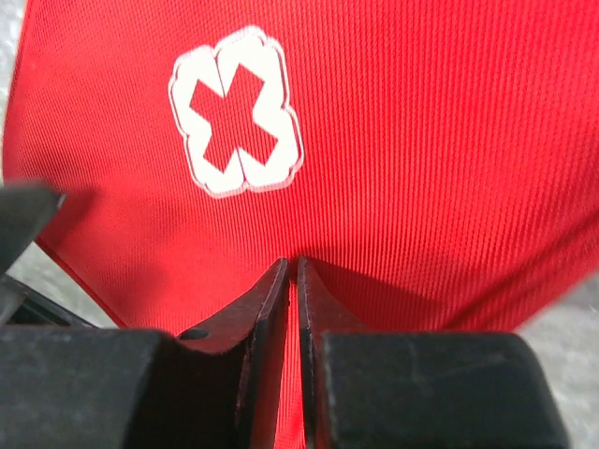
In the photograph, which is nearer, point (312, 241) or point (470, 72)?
point (470, 72)

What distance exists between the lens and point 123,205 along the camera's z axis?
176mm

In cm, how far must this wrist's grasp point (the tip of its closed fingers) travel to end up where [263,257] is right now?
1.5

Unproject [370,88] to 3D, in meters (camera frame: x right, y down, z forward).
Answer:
(0.021, -0.044, 0.121)

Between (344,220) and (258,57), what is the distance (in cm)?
6.6

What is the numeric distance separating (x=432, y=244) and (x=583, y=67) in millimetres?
66

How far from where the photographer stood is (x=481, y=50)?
4.25 inches

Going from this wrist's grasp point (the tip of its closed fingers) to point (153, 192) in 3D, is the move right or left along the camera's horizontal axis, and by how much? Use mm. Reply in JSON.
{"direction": "left", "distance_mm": 64}

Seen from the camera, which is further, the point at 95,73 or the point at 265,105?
the point at 95,73

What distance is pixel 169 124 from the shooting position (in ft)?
0.51

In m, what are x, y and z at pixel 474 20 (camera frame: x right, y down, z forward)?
(0.049, -0.059, 0.106)

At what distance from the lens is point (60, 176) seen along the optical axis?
18.3 cm

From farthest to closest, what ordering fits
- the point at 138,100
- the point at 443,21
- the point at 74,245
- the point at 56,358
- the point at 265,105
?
the point at 74,245, the point at 138,100, the point at 265,105, the point at 443,21, the point at 56,358

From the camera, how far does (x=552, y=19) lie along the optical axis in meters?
0.10

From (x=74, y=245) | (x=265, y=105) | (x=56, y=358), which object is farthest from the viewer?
(x=74, y=245)

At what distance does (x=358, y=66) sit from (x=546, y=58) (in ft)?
0.18

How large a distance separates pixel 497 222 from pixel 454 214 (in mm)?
13

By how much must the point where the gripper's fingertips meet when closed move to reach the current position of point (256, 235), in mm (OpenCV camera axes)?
(-15, -13, 5)

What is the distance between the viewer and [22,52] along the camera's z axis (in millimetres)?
169

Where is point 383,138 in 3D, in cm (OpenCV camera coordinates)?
(2.6, -2.8, 12.4)

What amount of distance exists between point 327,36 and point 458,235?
0.259 feet

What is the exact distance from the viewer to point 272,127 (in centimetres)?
13.7

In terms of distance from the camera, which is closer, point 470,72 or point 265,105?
point 470,72

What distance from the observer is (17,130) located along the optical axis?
0.18 metres

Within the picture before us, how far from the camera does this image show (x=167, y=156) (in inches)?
6.29

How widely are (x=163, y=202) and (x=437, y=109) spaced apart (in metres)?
0.12

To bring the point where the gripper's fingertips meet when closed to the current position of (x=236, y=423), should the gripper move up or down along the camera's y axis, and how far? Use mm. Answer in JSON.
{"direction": "down", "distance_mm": 18}
